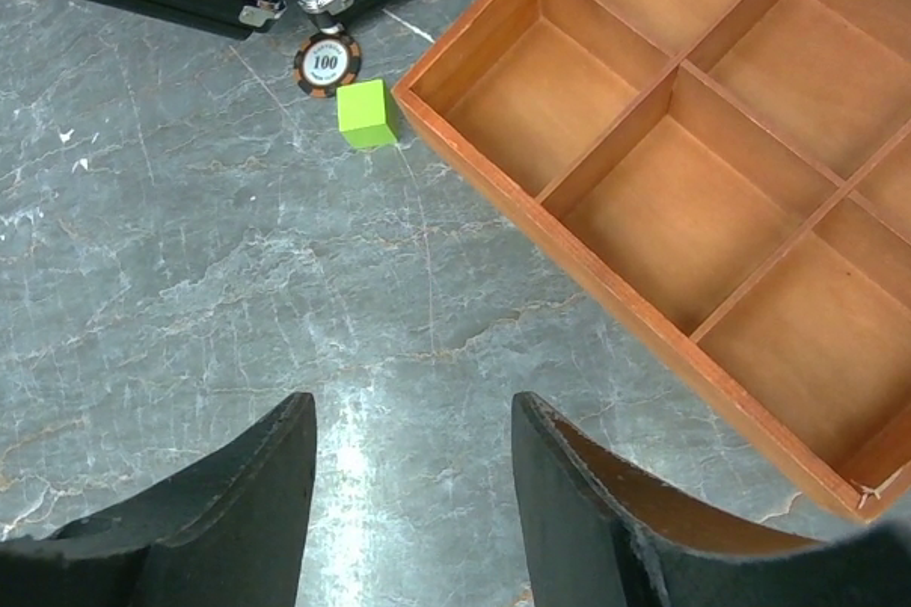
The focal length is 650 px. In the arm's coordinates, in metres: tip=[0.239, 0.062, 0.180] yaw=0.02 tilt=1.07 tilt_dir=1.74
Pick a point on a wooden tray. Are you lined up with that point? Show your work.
Wooden tray: at (762, 135)
Going straight down, the gripper lands at: (509, 420)
Offset right in the image: about 0.110 m
Offset up in the image: about 0.112 m
Image right, in the arm's axes = (cos(yaw), sin(yaw)) = (cos(0.02), sin(0.02)) = (1.000, 0.020)
Image up, in the arm's axes = (-sin(yaw), cos(yaw)) = (-0.020, 1.000)
Move = offset right * image right + offset up * image up = 0.110 * (1.000, 0.020) + 0.112 * (-0.020, 1.000) = (0.108, 0.114) m
Goal = tip + move = (0.239, 0.062) + (0.108, 0.114) = (0.347, 0.176) m
Distance to move = sqrt(0.108^2 + 0.114^2) = 0.157 m
Lined up (within 0.02 m)? 0.157 >= 0.02, so no
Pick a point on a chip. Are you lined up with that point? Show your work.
Chip: at (326, 62)
Going straight down, the gripper lands at: (509, 420)
Offset right in the image: about -0.096 m
Offset up in the image: about 0.198 m
Image right, in the arm's axes = (cos(yaw), sin(yaw)) = (cos(0.02), sin(0.02)) = (1.000, 0.020)
Image up, in the arm's axes = (-sin(yaw), cos(yaw)) = (-0.020, 1.000)
Move = offset right * image right + offset up * image up = -0.096 * (1.000, 0.020) + 0.198 * (-0.020, 1.000) = (-0.100, 0.196) m
Goal = tip + move = (0.239, 0.062) + (-0.100, 0.196) = (0.139, 0.258) m
Distance to move = sqrt((-0.100)^2 + 0.196^2) = 0.220 m
Lined up (within 0.02 m)? 0.220 >= 0.02, so no
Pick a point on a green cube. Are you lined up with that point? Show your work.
Green cube: at (367, 104)
Going straight down, the gripper lands at: (509, 420)
Offset right in the image: about -0.064 m
Offset up in the image: about 0.157 m
Image right, in the arm's axes = (cos(yaw), sin(yaw)) = (cos(0.02), sin(0.02)) = (1.000, 0.020)
Image up, in the arm's axes = (-sin(yaw), cos(yaw)) = (-0.020, 1.000)
Move = offset right * image right + offset up * image up = -0.064 * (1.000, 0.020) + 0.157 * (-0.020, 1.000) = (-0.067, 0.156) m
Goal = tip + move = (0.239, 0.062) + (-0.067, 0.156) = (0.172, 0.218) m
Distance to move = sqrt((-0.067)^2 + 0.156^2) = 0.170 m
Lined up (within 0.02 m)? 0.170 >= 0.02, so no
